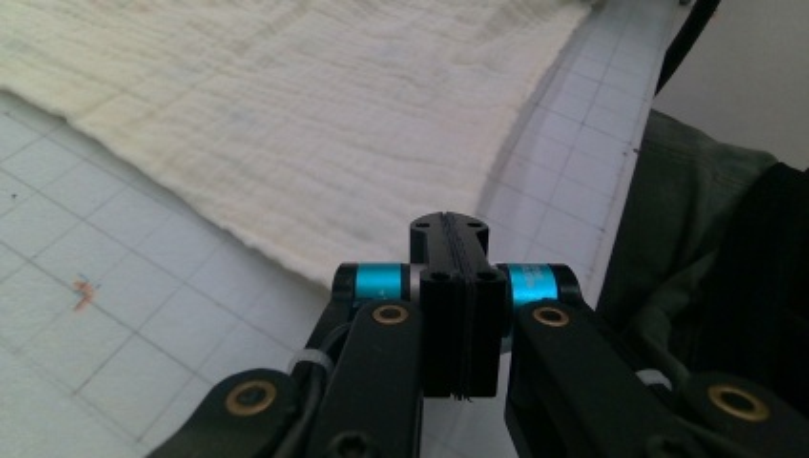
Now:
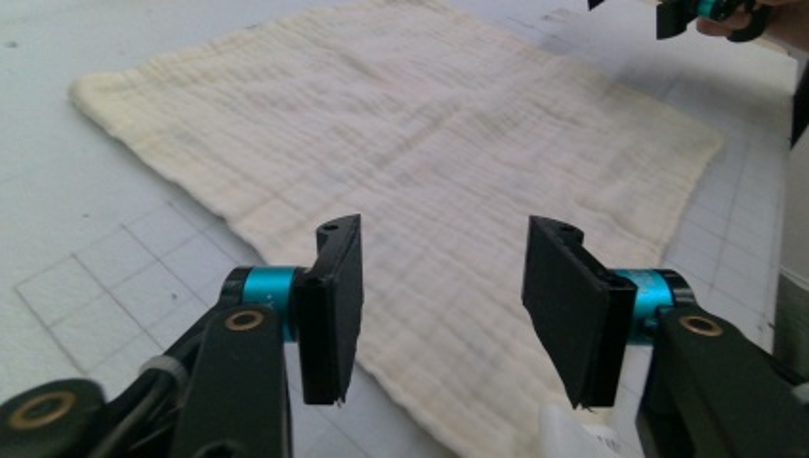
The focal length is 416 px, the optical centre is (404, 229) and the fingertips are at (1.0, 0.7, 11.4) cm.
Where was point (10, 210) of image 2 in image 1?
out of view
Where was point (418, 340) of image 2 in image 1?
[276, 192]
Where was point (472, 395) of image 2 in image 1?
[329, 223]
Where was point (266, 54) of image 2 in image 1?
out of view
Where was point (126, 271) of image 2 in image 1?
out of view
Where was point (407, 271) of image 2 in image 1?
[265, 139]
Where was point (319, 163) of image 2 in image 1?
[174, 57]
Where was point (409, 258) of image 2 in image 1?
[267, 128]
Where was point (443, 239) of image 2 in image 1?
[305, 108]
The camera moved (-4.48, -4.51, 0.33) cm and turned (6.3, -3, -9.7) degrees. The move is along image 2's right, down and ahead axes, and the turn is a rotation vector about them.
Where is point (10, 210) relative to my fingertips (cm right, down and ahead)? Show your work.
Match in image 1: out of view, so can't triangulate
Estimated depth ≈ 16.8 cm
Right of the camera ≈ -16.1 cm
Down from the camera ≈ -0.7 cm
Offset = (right, down, depth) − fingertips = (-16.1, -0.7, 16.8) − (1.0, 0.7, 11.4) = (-17.1, -1.4, 5.4) cm
Between the fingers? no
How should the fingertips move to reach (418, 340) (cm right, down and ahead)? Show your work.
Match in image 1: (276, 192)
Lens distortion: small
With the camera's turn undone = (276, 192) rotated by (-6.3, 3, 9.7) degrees = (304, 219)
Disparity in y = 219 − 340 = -121 px
Pixels from centre = 219 − 229 = -10 px
Depth = (focal length × move down − pixels from centre × move ahead) ÷ disparity = (416 × (-4.51) − (-10) × 0.33) ÷ (-121) = (-1876.16 − (-3.3)) ÷ (-121) = -1872.86 ÷ (-121) = 15.5 cm
Right of the camera = (x − centre x) × depth ÷ focal length = (418 − 404) × 15.5 ÷ 416 = 0.5 cm
Down from the camera = (y − centre y) × depth ÷ focal length = (340 − 229) × 15.5 ÷ 416 = 4.1 cm
Offset = (right, down, depth) − fingertips = (0.5, 4.1, 15.5) − (1.0, 0.7, 11.4) = (-0.5, 3.4, 4.1) cm
Between the fingers? no
